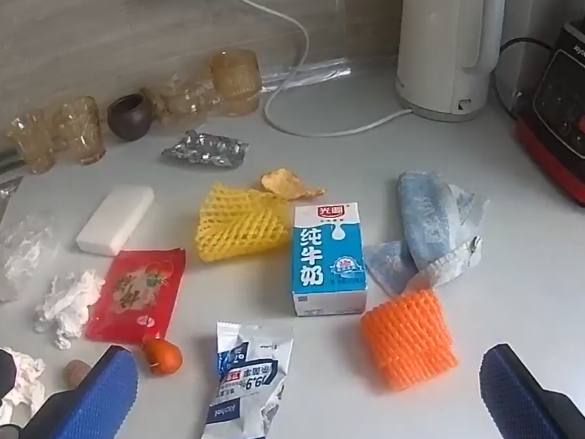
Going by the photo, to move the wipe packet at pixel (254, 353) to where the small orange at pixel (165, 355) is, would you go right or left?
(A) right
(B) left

B

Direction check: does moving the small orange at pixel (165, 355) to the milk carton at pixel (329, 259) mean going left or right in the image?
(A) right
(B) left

A

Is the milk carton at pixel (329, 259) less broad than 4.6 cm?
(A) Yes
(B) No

B

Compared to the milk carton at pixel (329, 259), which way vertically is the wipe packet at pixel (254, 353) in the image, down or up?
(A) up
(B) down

B

